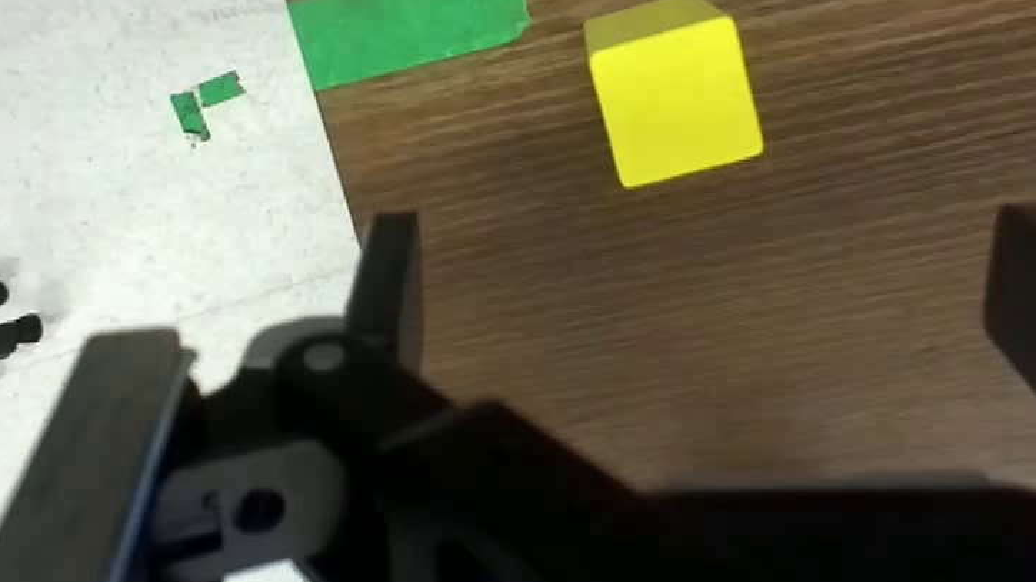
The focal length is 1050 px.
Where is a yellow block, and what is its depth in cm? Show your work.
Position in the image: (665, 50)
Opposite edges: (601, 105), (745, 68)
Size in pixels = √((745 - 601)² + (105 - 68)²) = 149 px
True size ≈ 2.9 cm
Distance = focal length · true size / size in pixels = 1050 · 2.9 / 149 = 20.4 cm
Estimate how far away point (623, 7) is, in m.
0.27
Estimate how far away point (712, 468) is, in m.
0.30
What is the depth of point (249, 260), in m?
1.00
